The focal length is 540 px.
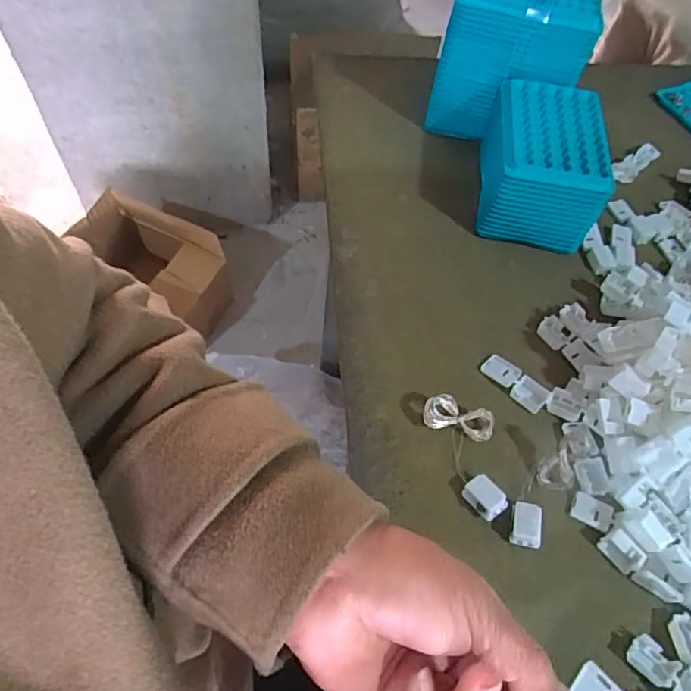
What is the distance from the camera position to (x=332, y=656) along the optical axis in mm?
210

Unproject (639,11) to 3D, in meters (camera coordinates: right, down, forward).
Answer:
(0.709, -0.804, 1.295)

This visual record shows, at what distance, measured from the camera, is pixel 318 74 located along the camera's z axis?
578mm

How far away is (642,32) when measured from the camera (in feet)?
4.35

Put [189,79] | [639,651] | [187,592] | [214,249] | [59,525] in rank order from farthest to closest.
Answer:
[214,249], [189,79], [639,651], [187,592], [59,525]

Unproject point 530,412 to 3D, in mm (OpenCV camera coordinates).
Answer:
(143, 52, 415)

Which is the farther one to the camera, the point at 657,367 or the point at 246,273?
the point at 246,273

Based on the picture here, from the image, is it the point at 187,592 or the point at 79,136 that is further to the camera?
the point at 79,136

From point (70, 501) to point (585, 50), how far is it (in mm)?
513

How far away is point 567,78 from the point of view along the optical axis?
1.600 feet

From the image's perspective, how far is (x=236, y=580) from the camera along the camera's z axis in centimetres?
21.0

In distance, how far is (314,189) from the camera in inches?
53.86

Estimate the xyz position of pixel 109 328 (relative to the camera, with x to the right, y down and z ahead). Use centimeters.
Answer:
(-11.9, -0.9, 27.0)

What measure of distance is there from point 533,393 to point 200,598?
292 millimetres

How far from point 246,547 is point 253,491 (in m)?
0.02

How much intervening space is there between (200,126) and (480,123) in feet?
2.38

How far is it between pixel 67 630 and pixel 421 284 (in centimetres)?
36.8

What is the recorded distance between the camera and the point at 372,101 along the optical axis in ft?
1.90

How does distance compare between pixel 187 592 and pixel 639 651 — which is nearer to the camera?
pixel 187 592

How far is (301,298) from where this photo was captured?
1.25 meters

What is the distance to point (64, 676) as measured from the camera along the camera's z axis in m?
0.18

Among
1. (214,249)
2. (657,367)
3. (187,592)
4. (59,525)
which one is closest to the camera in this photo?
(59,525)

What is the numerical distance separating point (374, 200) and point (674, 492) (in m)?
0.34
